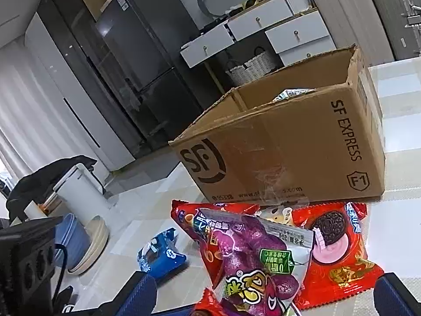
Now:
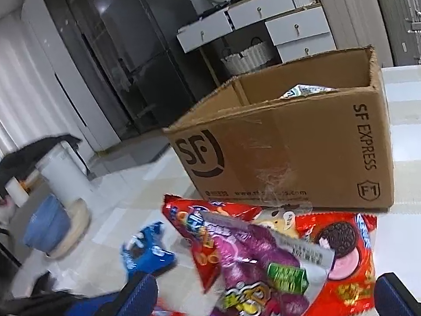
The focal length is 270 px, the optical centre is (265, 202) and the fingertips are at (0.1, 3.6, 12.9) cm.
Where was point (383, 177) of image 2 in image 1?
[369, 167]
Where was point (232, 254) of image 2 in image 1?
[230, 245]
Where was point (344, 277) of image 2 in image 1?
[335, 261]
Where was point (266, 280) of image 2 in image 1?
[262, 267]
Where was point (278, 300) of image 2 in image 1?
[272, 284]
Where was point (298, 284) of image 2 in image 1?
[285, 265]
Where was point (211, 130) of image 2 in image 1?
[210, 139]
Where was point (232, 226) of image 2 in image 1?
[229, 220]
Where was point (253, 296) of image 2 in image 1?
[253, 284]
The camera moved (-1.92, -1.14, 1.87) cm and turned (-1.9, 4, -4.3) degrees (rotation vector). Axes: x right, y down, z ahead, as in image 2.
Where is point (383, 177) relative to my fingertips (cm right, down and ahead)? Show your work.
Same point in image 1: (369, 167)
Lens distortion: noticeable, but triangulation still works here
Without the rotation = (369, 167) rotated by (1.9, -4, 4.3) degrees = (351, 166)
Disparity in x = 351 − 383 = -32 px
Pixels from centre = 351 − 265 = 86 px
Depth = (focal length × move right − pixels from centre × move ahead) / disparity = (270 × (-1.92) − 86 × 1.87) / (-32) = (-518.4 − 160.82) / (-32) = -679.22 / (-32) = 21.2 cm
Right of the camera ≈ 10.0 cm
Down from the camera ≈ -2.1 cm
Offset = (right, down, depth) − fingertips = (10.0, -2.1, 21.2) − (0.1, 3.6, 12.9) = (9.9, -5.7, 8.3) cm
Between the fingers? no
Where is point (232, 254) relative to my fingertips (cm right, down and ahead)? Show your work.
Same point in image 1: (230, 245)
Lens distortion: small
Without the rotation = (230, 245) rotated by (1.9, -4, 4.3) degrees = (208, 233)
Disparity in x = 208 − 232 = -24 px
Pixels from centre = 208 − 265 = -57 px
Depth = (focal length × move right − pixels from centre × move ahead) / disparity = (270 × (-1.92) − (-57) × 1.87) / (-24) = (-518.4 − (-106.59)) / (-24) = -411.81 / (-24) = 17.2 cm
Right of the camera = (x − centre x) × depth / focal length = (232 − 265) × 17.2 / 270 = -2.1 cm
Down from the camera = (y − centre y) × depth / focal length = (254 − 202) × 17.2 / 270 = 3.3 cm
Offset = (right, down, depth) − fingertips = (-2.1, 3.3, 17.2) − (0.1, 3.6, 12.9) = (-2.2, -0.3, 4.3) cm
Between the fingers? no
